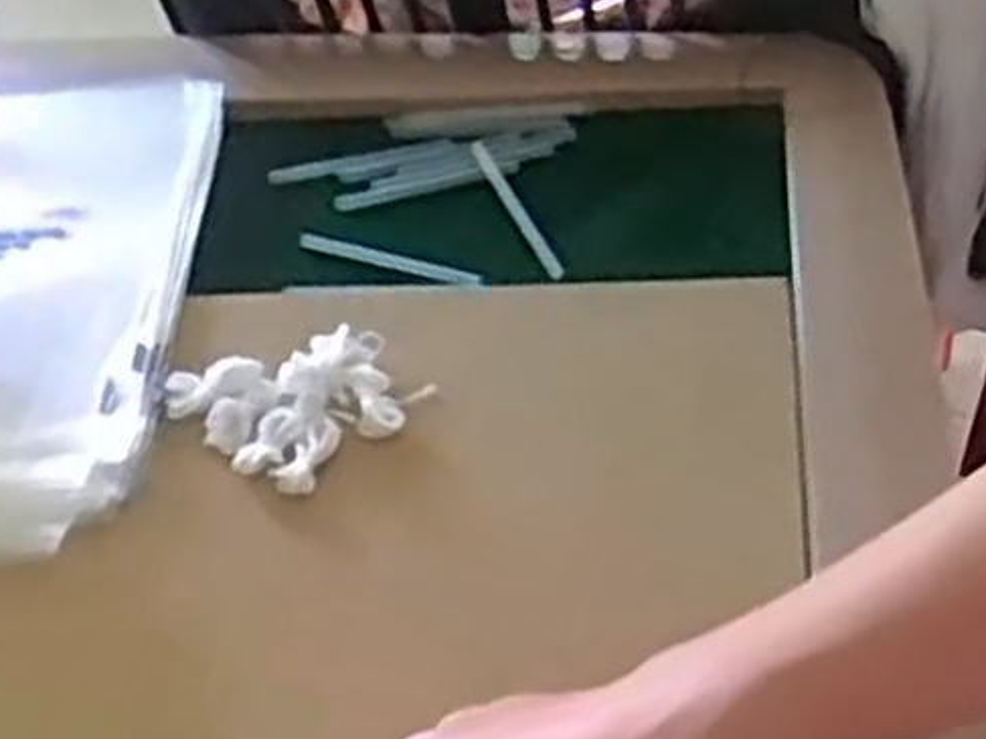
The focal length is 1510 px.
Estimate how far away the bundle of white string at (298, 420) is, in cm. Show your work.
Endpoints: (209, 449), (435, 386)
True span ≈ 8.7 cm
Span in the image = √((435 − 209)² + (449 − 386)²) = 235 px
Distance = focal length × true span / span in the image = 1510 × 8.7 / 235 = 55.9 cm
